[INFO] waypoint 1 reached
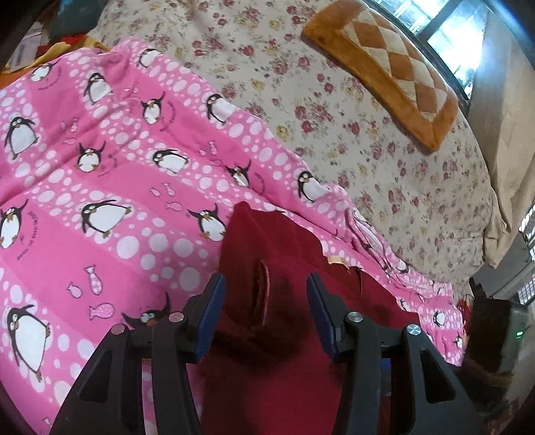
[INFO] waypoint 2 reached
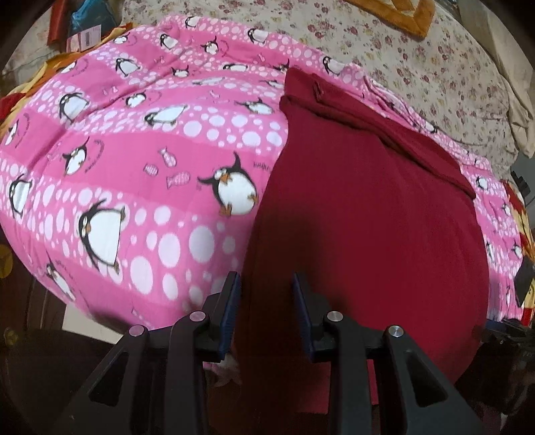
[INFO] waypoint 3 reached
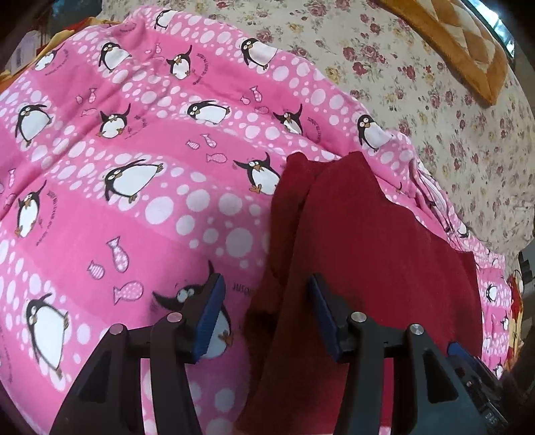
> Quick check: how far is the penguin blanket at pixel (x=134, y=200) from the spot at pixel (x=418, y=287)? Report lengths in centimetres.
23.8
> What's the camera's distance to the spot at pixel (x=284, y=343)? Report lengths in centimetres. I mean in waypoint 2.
10.9
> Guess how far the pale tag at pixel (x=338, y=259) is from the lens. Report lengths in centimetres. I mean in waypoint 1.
32.4
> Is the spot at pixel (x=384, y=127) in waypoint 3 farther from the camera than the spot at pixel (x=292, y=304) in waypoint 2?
Yep.
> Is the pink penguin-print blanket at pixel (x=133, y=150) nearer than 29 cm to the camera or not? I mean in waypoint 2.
Yep.
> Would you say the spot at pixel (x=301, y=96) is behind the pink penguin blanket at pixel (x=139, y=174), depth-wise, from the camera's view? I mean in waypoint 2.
Yep.
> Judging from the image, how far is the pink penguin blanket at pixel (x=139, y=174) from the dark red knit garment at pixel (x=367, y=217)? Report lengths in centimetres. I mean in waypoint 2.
19.6
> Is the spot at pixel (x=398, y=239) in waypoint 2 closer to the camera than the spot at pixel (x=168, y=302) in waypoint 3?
Nope.
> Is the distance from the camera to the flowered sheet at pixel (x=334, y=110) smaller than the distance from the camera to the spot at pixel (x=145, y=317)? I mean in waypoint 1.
Nope.
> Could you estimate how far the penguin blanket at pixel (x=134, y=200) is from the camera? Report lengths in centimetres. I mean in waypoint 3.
12.7
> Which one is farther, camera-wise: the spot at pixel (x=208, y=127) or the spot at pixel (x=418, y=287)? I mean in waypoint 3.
spot at pixel (x=208, y=127)
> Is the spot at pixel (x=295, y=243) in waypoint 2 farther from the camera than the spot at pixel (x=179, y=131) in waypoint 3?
Nope.
